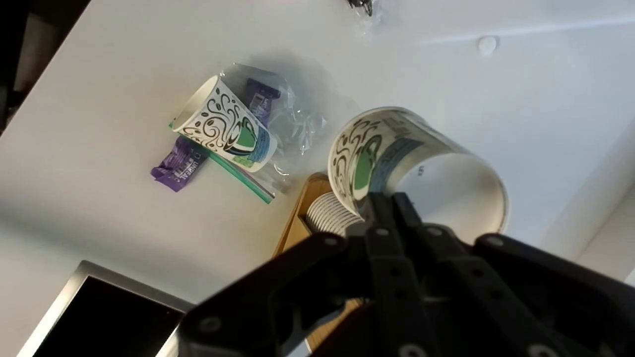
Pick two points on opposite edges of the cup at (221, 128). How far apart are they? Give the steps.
True size ≈ 13.0 cm
Edges: (191, 98), (260, 167)
Size in the image = √((260 − 191)² + (167 − 98)²) = 98 px
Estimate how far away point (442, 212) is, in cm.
17.9
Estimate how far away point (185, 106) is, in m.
0.482
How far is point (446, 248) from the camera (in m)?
0.118
